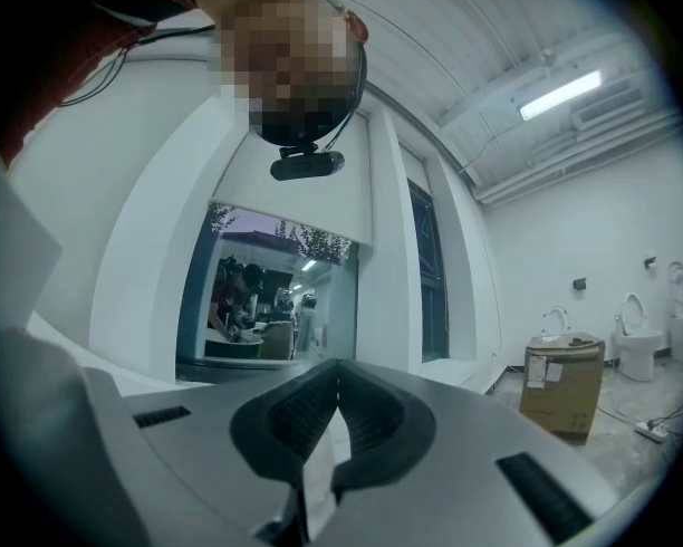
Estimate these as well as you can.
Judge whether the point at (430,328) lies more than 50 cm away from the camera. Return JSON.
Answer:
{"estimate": true}
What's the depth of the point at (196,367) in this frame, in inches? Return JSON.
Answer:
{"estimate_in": 19}
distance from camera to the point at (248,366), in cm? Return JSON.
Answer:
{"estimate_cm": 63}
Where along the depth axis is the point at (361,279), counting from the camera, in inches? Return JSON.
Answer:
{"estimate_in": 37}
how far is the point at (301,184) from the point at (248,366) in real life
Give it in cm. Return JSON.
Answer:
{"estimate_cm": 85}
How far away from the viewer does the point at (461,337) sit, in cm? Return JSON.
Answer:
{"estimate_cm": 107}
